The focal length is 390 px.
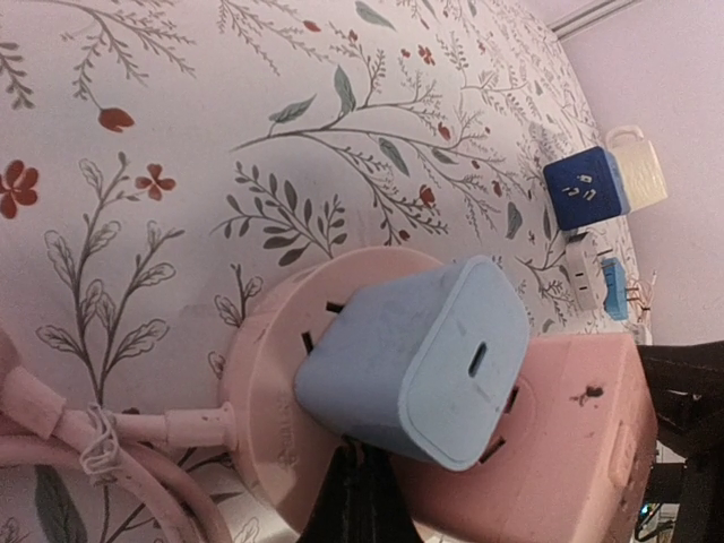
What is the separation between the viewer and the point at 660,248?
0.528 meters

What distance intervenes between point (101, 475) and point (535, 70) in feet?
1.648

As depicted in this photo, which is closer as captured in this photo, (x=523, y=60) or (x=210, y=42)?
(x=210, y=42)

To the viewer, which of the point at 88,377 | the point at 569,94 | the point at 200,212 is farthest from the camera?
the point at 569,94

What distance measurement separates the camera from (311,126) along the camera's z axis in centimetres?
15.2

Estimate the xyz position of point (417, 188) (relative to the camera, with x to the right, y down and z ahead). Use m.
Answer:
(0.029, -0.038, 0.186)

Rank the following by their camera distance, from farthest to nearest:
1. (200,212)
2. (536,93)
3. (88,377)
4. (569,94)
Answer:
(569,94), (536,93), (200,212), (88,377)

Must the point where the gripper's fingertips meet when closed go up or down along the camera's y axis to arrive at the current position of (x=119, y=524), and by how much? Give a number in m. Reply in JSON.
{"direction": "down", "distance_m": 0.022}

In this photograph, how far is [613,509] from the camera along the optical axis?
0.063 meters

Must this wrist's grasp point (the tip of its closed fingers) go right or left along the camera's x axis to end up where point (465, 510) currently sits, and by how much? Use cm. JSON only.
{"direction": "right", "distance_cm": 2.4}

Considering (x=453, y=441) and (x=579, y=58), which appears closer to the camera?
(x=453, y=441)

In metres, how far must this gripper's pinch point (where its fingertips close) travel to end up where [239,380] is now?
0.038

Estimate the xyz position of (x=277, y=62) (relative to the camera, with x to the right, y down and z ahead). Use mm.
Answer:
(-35, -87, 148)

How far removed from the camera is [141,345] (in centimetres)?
9.7

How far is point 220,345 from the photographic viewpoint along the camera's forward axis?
0.112 m

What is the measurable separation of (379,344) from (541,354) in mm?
44

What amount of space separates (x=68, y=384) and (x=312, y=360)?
0.069 meters

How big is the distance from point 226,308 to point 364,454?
62 mm

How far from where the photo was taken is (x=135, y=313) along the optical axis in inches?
3.83

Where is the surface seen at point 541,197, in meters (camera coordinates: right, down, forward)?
(0.149, -0.056, 0.288)

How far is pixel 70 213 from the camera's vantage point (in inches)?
3.53

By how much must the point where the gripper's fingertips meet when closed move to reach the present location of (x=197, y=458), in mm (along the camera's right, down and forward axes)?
(-48, 6, 5)

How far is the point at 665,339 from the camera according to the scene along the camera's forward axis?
528 millimetres

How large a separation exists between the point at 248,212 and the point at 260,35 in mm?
85

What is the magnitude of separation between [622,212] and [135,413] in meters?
0.334

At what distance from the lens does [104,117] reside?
9.9 centimetres
